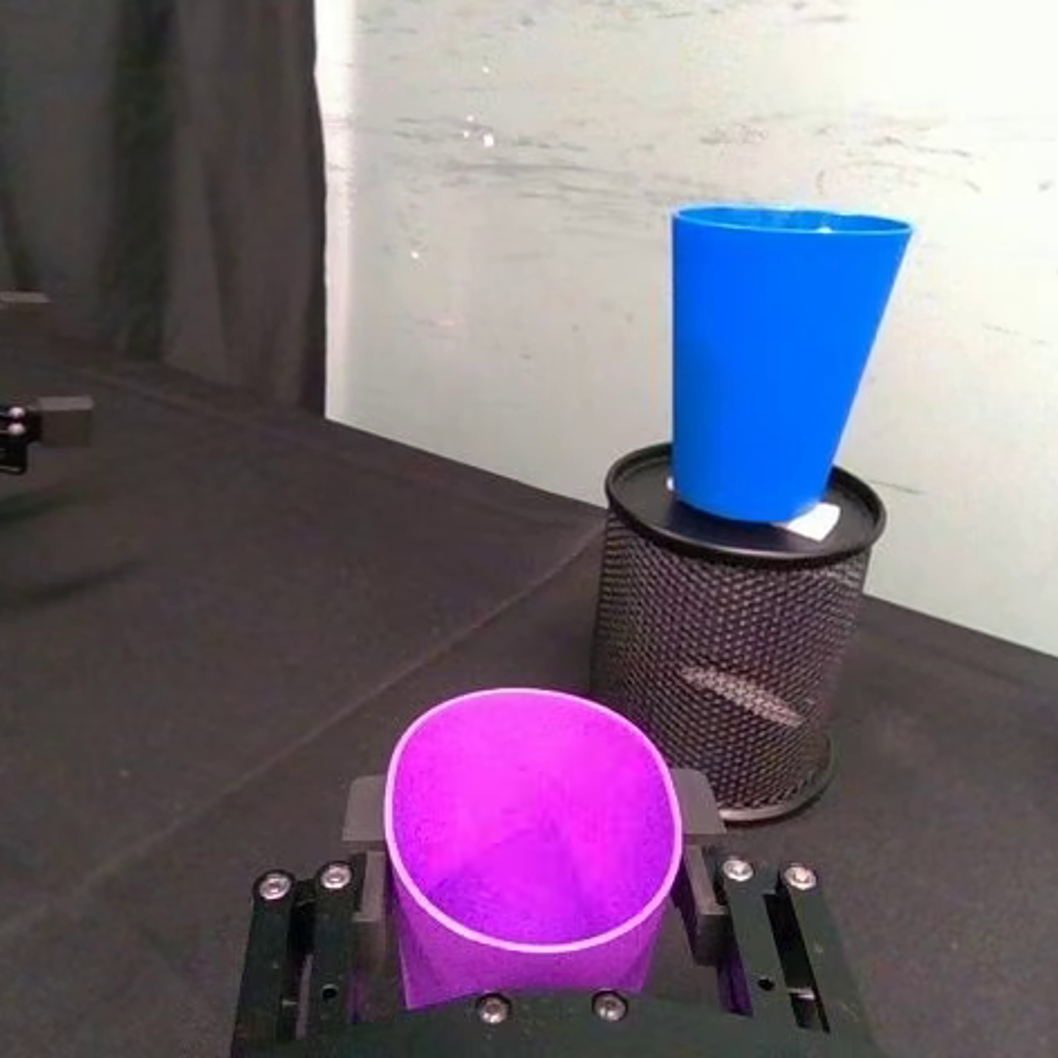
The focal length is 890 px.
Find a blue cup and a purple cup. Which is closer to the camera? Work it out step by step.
Blue cup: at (781, 290), depth ≈ 21.8 cm
Purple cup: at (532, 801), depth ≈ 17.0 cm
Compare the depths: 17.0 < 21.8
Closer to the camera: purple cup
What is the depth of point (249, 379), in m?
0.94
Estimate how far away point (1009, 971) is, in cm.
23.4
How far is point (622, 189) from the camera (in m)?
0.75
